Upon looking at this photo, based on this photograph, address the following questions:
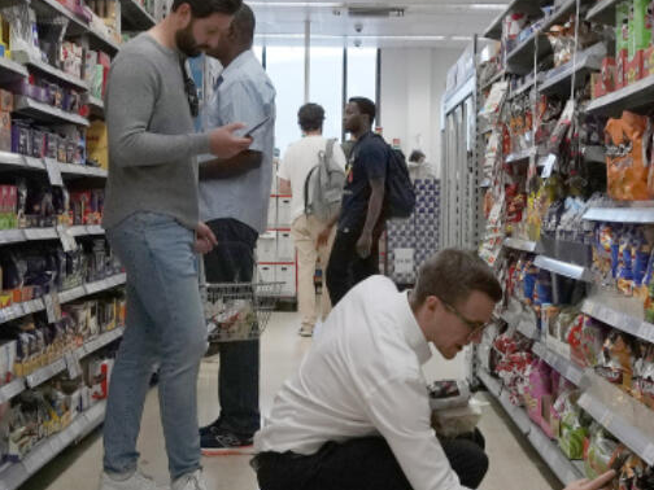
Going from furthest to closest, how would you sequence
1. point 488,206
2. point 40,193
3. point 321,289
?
point 321,289
point 488,206
point 40,193

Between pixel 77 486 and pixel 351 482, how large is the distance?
1944 millimetres

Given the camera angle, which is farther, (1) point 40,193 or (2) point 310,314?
(2) point 310,314

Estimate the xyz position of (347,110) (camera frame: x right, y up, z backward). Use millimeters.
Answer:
(144, 940, -7907)

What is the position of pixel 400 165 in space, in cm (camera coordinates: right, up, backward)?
(49, 53, -748)

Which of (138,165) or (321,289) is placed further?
(321,289)

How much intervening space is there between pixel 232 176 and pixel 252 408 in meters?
1.05

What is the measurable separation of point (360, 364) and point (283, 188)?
10826 millimetres

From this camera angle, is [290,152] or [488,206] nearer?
[488,206]

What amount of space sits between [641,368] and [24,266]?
2392 millimetres

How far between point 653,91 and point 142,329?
6.44 ft

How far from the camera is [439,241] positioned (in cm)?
1303

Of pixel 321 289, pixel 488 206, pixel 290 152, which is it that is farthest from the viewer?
pixel 321 289

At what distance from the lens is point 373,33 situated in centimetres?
1740

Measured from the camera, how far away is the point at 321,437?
2981 millimetres

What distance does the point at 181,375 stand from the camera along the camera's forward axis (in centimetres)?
398

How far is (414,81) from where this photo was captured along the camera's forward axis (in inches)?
757

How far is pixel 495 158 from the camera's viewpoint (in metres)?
6.56

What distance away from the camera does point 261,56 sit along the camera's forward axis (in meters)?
19.2

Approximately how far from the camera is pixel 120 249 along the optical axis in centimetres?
403

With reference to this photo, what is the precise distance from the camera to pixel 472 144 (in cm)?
789

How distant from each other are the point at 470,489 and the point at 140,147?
1592 mm

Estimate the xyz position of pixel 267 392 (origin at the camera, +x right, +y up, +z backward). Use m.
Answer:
(-0.33, -0.85, -6.76)
